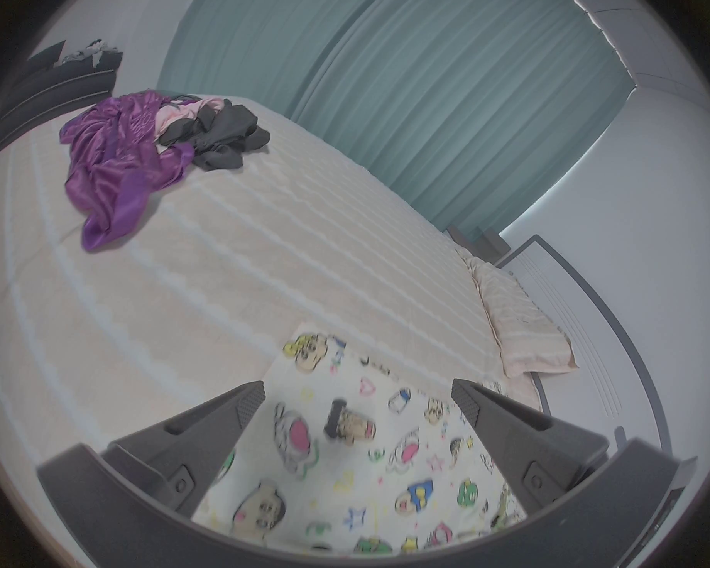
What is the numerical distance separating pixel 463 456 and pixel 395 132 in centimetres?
152.3

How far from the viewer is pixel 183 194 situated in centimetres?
23.2

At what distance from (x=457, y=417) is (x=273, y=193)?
52.8 centimetres

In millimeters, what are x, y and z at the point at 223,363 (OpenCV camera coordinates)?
(-121, 73, 156)

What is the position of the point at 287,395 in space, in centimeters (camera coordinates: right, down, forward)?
(-6.5, 10.6, 17.1)

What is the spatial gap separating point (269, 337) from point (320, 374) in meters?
0.068

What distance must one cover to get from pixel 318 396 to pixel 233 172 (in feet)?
1.385

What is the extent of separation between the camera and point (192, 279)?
18.2 centimetres

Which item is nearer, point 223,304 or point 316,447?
point 316,447

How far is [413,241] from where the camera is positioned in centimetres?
68.2

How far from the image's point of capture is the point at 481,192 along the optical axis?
1248 mm

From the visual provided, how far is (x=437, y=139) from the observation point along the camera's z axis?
1.076 metres

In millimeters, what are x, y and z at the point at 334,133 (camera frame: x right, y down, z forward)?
(-139, -1003, 1141)

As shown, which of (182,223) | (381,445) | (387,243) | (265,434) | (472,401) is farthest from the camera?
(387,243)

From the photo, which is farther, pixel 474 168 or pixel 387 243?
pixel 474 168

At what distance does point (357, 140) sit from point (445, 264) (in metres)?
1.027

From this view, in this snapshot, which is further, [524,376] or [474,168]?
[474,168]

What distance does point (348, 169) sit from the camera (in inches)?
32.10

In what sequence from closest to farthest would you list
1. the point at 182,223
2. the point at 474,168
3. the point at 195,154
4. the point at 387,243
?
the point at 182,223 → the point at 195,154 → the point at 387,243 → the point at 474,168

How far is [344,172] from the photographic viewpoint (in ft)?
2.442

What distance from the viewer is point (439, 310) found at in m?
0.468

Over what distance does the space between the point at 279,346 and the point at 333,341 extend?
6.5cm

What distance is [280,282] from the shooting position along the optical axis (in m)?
0.251
